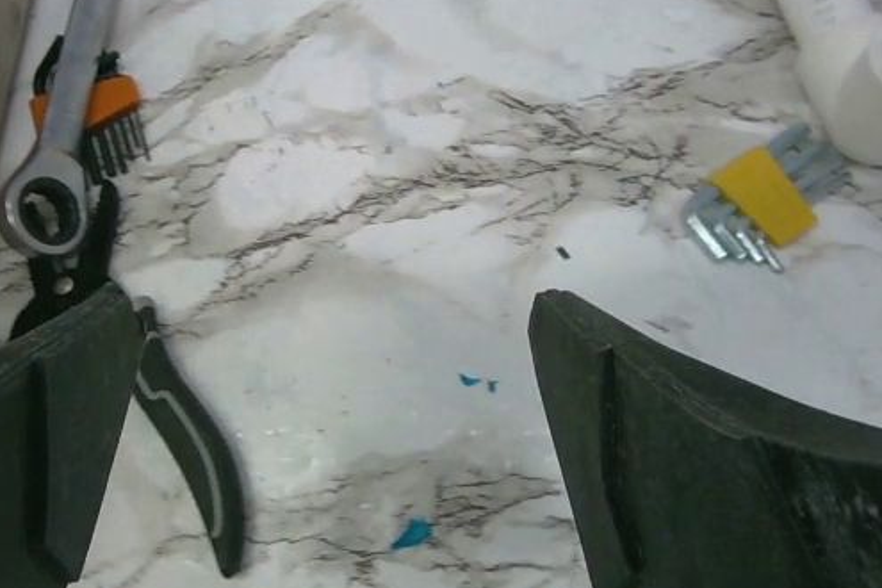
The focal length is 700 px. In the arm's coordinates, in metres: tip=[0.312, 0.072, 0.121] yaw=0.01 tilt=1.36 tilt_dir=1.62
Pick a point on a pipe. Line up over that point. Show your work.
Pipe: pixel (861, 63)
Going straight down, the gripper lands at: (405, 418)
Error right in the picture ~ 0.158 m
Error up in the picture ~ 0.094 m
Picture right, in the arm's axes = (cos(yaw), sin(yaw)) = (cos(0.01), sin(0.01)) = (1.000, 0.010)
Picture up, in the arm's axes = (-sin(yaw), cos(yaw)) = (-0.010, 1.000)
Move = error right * picture right + error up * picture up = 0.158 * (1.000, 0.010) + 0.094 * (-0.010, 1.000) = (0.157, 0.096) m
Goal = tip + move = (0.312, 0.072) + (0.157, 0.096) = (0.469, 0.168) m
Length of the move = sqrt(0.157**2 + 0.096**2) = 0.184 m
Already lined up (within 0.02 m)? 0.184 >= 0.02, so no
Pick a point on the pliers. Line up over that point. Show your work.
Pliers: pixel (196, 442)
Going straight down, the gripper lands at: (405, 418)
Error right in the picture ~ -0.071 m
Error up in the picture ~ -0.006 m
Picture right, in the arm's axes = (cos(yaw), sin(yaw)) = (cos(0.01), sin(0.01)) = (1.000, 0.010)
Picture up, in the arm's axes = (-sin(yaw), cos(yaw)) = (-0.010, 1.000)
Move = error right * picture right + error up * picture up = -0.071 * (1.000, 0.010) + (-0.006) * (-0.010, 1.000) = (-0.071, -0.007) m
Goal = tip + move = (0.312, 0.072) + (-0.071, -0.007) = (0.241, 0.065) m
Length of the move = sqrt((-0.071)**2 + (-0.007)**2) = 0.071 m
Already lined up (within 0.02 m)? 0.071 >= 0.02, so no
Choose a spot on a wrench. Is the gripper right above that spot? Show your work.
Wrench: pixel (49, 175)
Going straight down, the gripper lands at: (405, 418)
Error right in the picture ~ -0.137 m
Error up in the picture ~ 0.098 m
Picture right, in the arm's axes = (cos(yaw), sin(yaw)) = (cos(0.01), sin(0.01)) = (1.000, 0.010)
Picture up, in the arm's axes = (-sin(yaw), cos(yaw)) = (-0.010, 1.000)
Move = error right * picture right + error up * picture up = -0.137 * (1.000, 0.010) + 0.098 * (-0.010, 1.000) = (-0.138, 0.097) m
Goal = tip + move = (0.312, 0.072) + (-0.138, 0.097) = (0.174, 0.169) m
Length of the move = sqrt((-0.138)**2 + 0.097**2) = 0.169 m
Lined up (within 0.02 m)? 0.169 >= 0.02, so no
